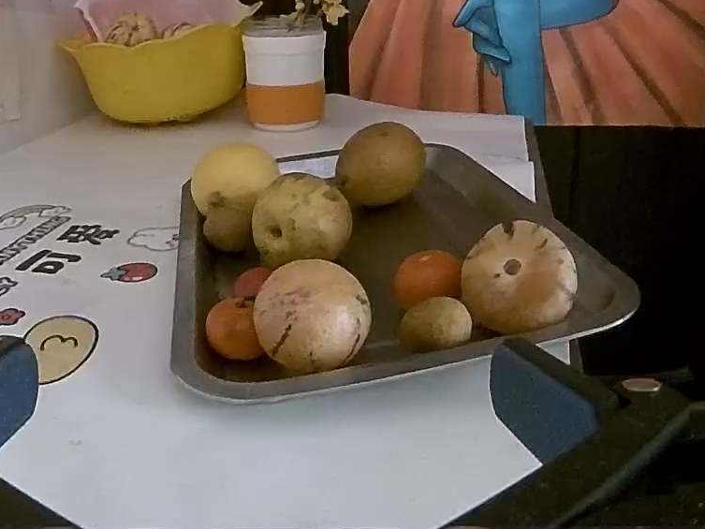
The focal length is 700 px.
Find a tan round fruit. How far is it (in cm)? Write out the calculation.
Pixel: (310, 305)
Endpoints: (254, 316), (371, 316)
Size in pixels = 371 - 254 = 117 px
Physical size ≈ 4.6 cm
Depth = focal length · physical size / size in pixels = 700 · 4.6 / 117 = 27.5 cm
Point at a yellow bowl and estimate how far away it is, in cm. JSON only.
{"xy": [180, 77], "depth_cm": 67.6}
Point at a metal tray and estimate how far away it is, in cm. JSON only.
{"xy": [461, 199], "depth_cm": 44.8}
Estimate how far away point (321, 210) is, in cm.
35.1
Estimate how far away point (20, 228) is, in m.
0.459
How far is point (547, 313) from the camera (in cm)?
26.1
